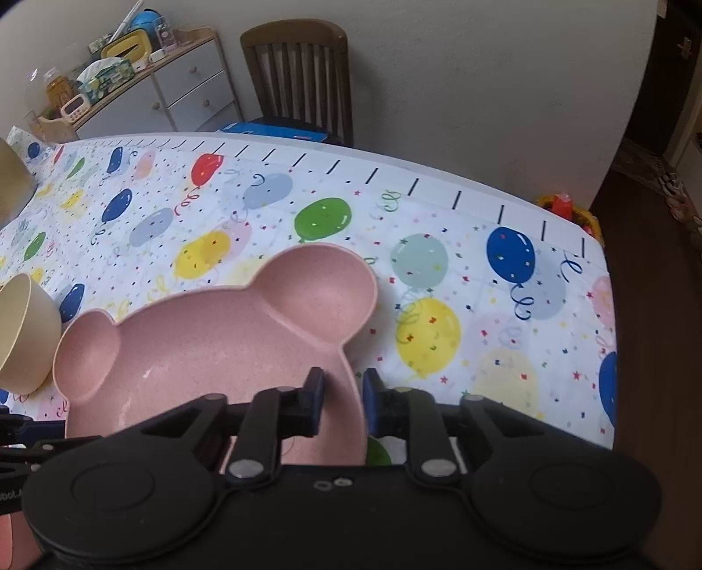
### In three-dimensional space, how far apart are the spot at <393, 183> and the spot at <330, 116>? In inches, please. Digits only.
31

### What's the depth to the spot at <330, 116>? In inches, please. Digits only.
35

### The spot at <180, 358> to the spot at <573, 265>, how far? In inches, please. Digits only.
11

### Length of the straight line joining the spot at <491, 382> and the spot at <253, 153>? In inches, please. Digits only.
12

